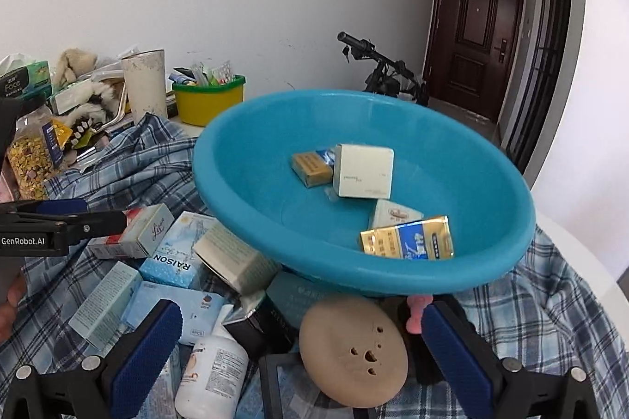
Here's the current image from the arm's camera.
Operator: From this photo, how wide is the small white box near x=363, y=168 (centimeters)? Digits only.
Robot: 6.5
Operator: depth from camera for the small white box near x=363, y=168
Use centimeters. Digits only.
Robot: 30.0
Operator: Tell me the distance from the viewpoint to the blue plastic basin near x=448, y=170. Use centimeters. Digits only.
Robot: 33.6
